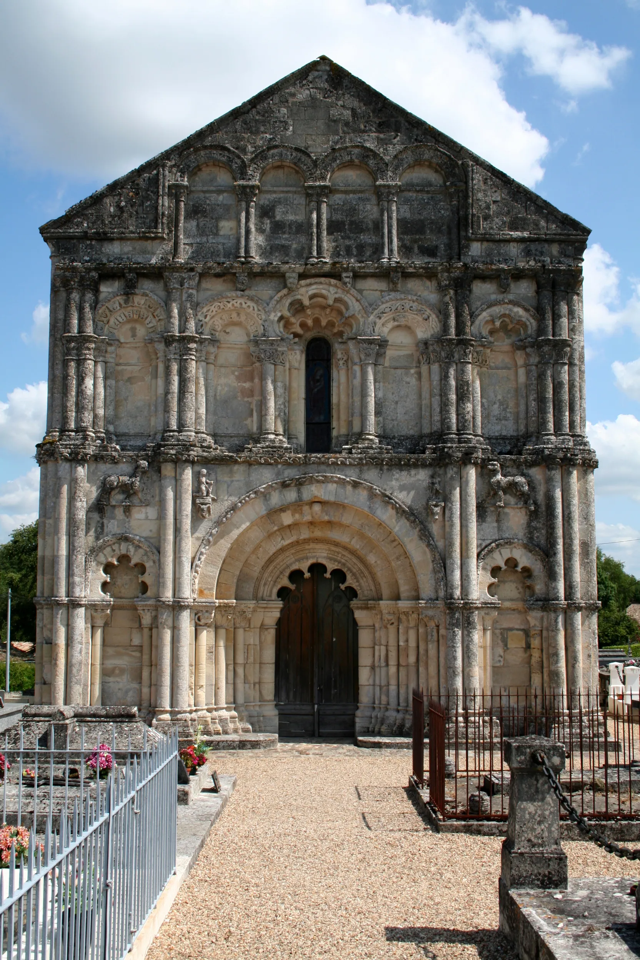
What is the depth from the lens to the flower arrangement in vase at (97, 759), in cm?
1016.4
